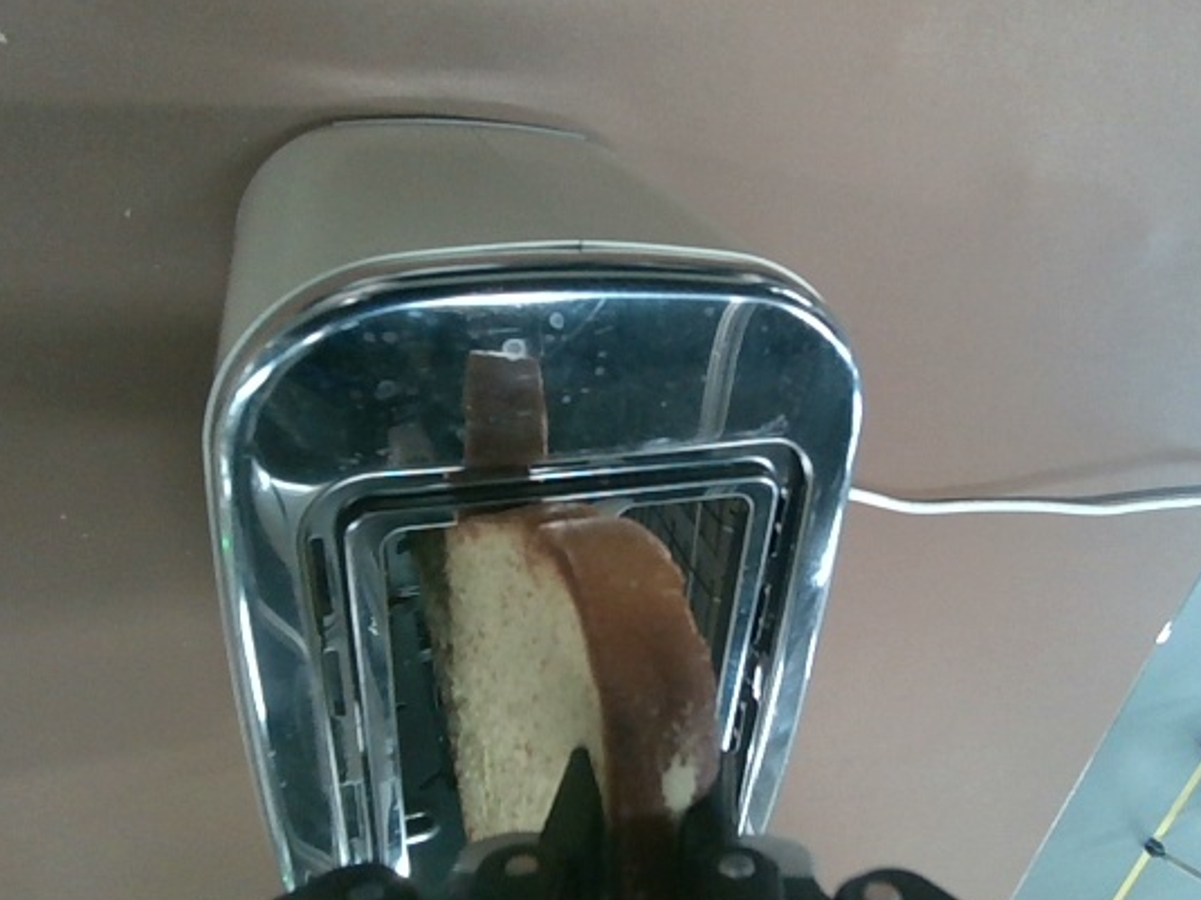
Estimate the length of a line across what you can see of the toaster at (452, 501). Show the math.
Real size ~ 14.7 cm
Edges: (210, 505), (848, 495)
Apparent size = sqrt((848 - 210)**2 + (505 - 495)**2) = 638 px
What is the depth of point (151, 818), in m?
0.414
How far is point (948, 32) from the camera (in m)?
0.374
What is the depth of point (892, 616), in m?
0.557
